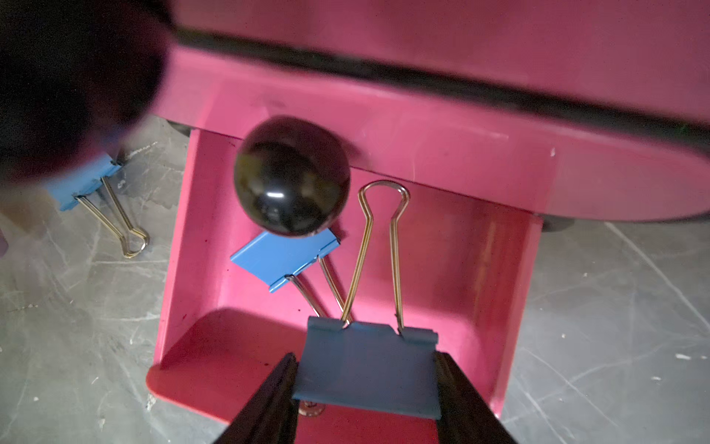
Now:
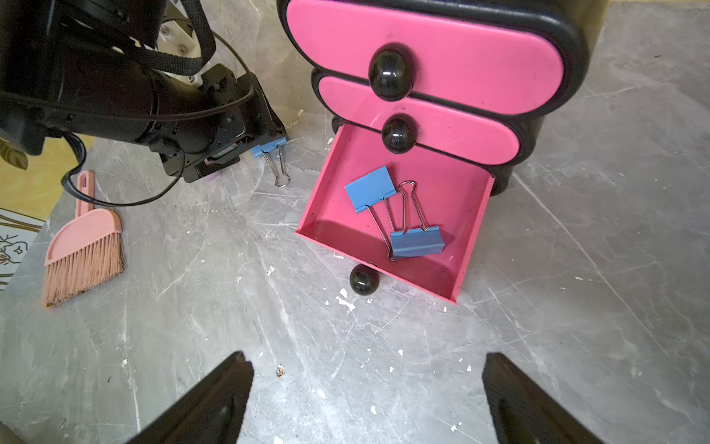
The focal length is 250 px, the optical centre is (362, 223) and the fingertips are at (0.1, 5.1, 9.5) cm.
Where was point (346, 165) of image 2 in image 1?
[232, 206]
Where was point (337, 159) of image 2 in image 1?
[212, 193]
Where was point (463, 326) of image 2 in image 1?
out of view
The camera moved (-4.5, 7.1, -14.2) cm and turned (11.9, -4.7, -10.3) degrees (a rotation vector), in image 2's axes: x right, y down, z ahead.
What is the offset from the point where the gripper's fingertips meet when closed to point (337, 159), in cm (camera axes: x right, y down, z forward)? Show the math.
Match in image 1: (212, 193)
Lens distortion: small
Corrected for the turn = (212, 193) rotated by (-11.9, 4.7, 10.3) degrees = (243, 222)
Shift in x = 243 − 337 = -94 px
Pixels from centre = 243 − 362 = -119 px
Depth = (focal length × move right − pixels from centre × move ahead) ÷ shift = (250 × (-4.5) − (-119) × (-14.2)) ÷ (-94) = (-1125 − 1689.8) ÷ (-94) = -2814.8 ÷ (-94) = 29.9 cm
Right of the camera ≈ -2.9 cm
Down from the camera ≈ -7.1 cm
Offset = (right, down, depth) − fingertips = (-2.9, -7.1, 29.9) − (0.1, 5.1, 9.5) = (-3.0, -12.2, 20.4) cm
Between the fingers? no
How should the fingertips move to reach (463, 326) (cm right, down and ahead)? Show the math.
Match in image 1: out of view, so can't triangulate
Depth by eye ≈ 24.8 cm
Right of the camera ≈ 10.0 cm
Down from the camera ≈ 9.5 cm
Offset = (right, down, depth) − fingertips = (10.0, 9.5, 24.8) − (0.1, 5.1, 9.5) = (9.9, 4.4, 15.3) cm
Between the fingers? no
